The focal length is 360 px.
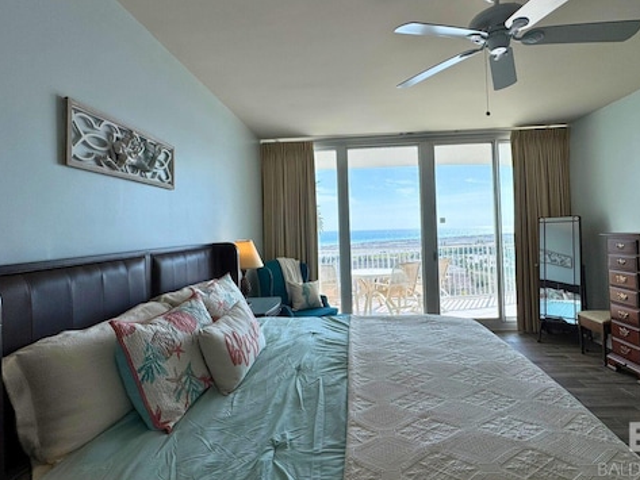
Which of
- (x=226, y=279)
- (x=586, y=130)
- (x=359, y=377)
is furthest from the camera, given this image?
(x=586, y=130)

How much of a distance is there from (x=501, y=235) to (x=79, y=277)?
451 centimetres

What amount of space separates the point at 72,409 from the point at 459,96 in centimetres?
350

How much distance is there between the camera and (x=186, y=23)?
2.07 meters

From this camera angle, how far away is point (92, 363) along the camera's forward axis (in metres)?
1.21

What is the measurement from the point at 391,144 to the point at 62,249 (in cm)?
391

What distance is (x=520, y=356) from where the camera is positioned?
5.81 ft

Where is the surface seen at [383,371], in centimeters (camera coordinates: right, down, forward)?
(29, 58, 164)

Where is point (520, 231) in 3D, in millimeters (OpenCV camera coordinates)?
(2485, -111, 4391)

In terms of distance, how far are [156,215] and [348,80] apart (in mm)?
1808

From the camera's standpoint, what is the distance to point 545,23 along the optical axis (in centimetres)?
209

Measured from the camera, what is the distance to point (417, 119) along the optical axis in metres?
3.95

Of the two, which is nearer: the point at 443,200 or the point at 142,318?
the point at 142,318

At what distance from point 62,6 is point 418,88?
2.52 meters

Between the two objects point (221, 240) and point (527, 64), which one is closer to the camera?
point (527, 64)

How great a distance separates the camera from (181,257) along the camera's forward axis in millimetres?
2382

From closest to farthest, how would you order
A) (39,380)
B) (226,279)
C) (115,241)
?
(39,380)
(115,241)
(226,279)

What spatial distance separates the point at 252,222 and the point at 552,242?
11.5ft

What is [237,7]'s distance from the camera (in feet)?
6.26

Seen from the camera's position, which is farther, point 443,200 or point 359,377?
point 443,200

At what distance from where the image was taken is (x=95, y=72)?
1714mm

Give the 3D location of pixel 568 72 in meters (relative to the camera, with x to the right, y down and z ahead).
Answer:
(2.03, -1.37, 2.81)

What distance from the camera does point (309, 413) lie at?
4.41 feet
